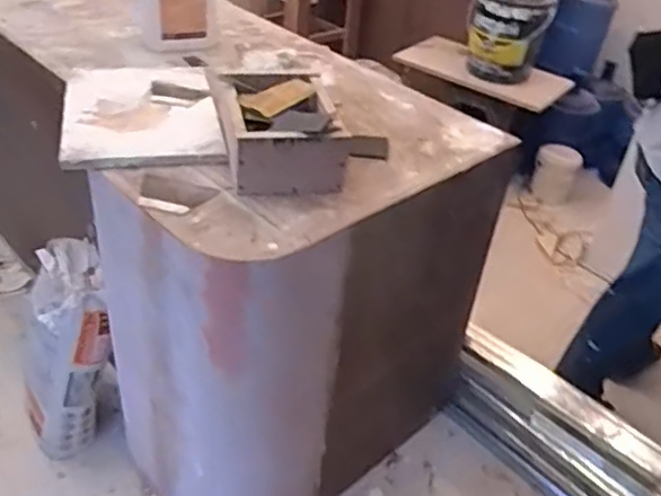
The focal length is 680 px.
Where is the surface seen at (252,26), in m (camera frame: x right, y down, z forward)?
(-0.201, -0.568, 1.731)

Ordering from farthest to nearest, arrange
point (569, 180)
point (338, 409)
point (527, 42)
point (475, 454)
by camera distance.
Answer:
1. point (569, 180)
2. point (527, 42)
3. point (475, 454)
4. point (338, 409)

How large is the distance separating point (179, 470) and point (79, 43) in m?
1.00

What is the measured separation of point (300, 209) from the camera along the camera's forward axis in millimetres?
1146

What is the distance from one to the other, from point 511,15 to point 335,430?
175.2cm

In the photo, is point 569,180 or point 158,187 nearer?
point 158,187

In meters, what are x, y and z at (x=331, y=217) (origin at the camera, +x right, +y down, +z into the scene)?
(0.001, -0.052, 1.131)

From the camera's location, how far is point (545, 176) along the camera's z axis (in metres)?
2.84

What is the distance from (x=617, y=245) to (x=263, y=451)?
1719mm

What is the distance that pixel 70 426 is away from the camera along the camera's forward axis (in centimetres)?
161.7

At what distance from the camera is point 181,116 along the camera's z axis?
133.9 cm

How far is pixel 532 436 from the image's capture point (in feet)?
5.67

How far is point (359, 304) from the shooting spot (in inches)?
50.67

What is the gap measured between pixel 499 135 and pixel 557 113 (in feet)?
4.60

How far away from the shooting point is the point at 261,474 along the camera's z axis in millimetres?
1460

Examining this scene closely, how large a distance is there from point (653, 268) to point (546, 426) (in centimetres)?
48.2

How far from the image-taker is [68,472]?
1649 millimetres

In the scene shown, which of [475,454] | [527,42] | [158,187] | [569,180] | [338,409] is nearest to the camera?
[158,187]

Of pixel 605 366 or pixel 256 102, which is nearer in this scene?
pixel 256 102

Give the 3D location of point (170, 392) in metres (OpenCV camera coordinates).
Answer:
(-0.325, 0.295, 1.377)

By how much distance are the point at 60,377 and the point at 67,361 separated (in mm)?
55

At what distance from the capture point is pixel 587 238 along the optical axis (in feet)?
8.59
